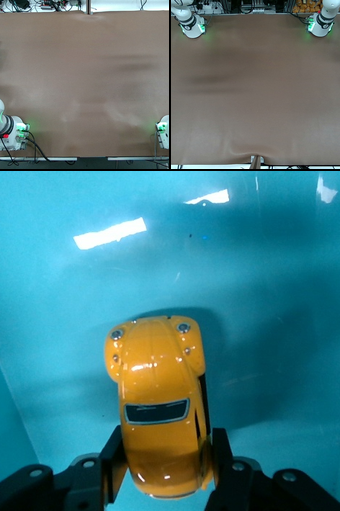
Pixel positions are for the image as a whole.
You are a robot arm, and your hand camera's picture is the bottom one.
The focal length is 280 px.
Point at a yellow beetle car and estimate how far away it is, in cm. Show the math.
Pixel: (161, 409)
Edges: (147, 318), (179, 497)
Size in pixels = √((179 - 147)² + (497 - 318)²) = 182 px
Physical size ≈ 8.8 cm
Distance = focal length × physical size / size in pixels = 280 × 8.8 / 182 = 13.5 cm
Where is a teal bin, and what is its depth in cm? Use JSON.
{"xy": [294, 279], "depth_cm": 14.4}
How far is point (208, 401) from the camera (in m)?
0.179
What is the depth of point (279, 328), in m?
0.155
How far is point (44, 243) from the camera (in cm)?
15.0
